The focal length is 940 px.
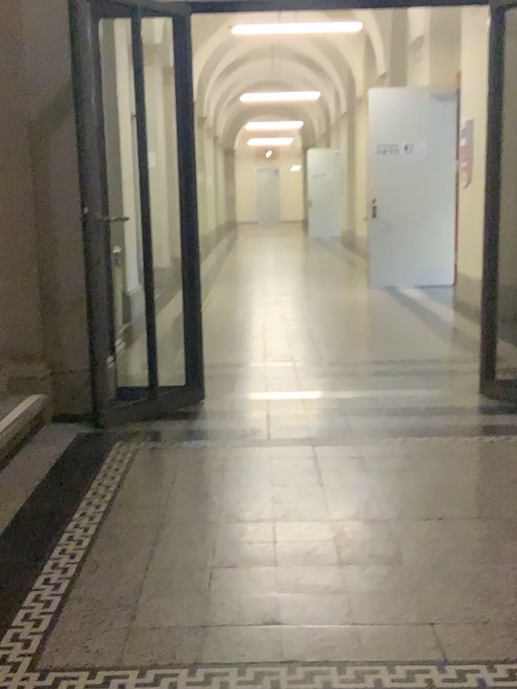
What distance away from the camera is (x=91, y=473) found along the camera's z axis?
3.86 metres

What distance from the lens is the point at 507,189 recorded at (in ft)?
16.4

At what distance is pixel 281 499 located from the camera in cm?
351

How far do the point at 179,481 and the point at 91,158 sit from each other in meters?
1.66

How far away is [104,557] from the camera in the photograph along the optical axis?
9.76 feet

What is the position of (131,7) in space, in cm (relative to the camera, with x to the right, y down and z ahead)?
(-61, -161, 449)

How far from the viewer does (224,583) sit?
2.75m

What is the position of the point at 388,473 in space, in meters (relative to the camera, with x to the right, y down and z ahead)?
(0.52, 0.52, 3.79)

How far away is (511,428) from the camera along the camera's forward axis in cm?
444

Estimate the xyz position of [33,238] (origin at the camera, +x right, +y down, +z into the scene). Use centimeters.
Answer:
(-115, -54, 478)

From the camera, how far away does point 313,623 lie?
8.12 feet

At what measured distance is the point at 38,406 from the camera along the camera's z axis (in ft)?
15.0

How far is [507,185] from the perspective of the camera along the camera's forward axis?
5004 millimetres
